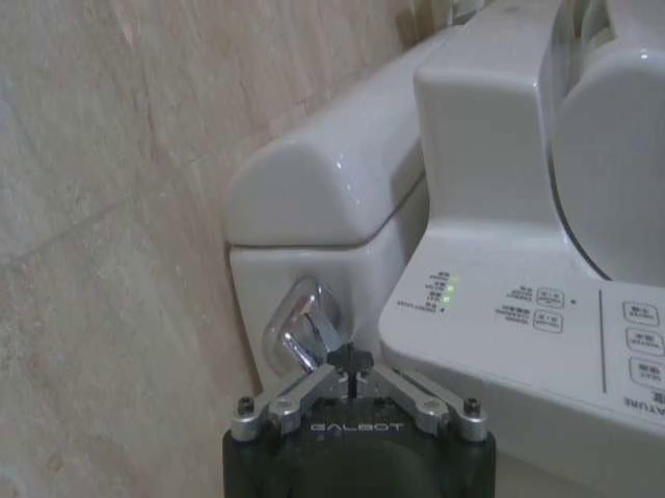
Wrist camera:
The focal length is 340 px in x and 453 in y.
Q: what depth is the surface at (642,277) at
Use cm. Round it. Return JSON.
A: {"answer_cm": 18}
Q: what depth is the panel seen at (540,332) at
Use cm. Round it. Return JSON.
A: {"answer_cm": 16}
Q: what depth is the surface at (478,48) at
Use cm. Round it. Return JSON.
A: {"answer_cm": 25}
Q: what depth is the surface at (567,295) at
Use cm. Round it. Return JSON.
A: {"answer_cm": 17}
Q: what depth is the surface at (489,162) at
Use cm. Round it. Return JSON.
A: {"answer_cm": 21}
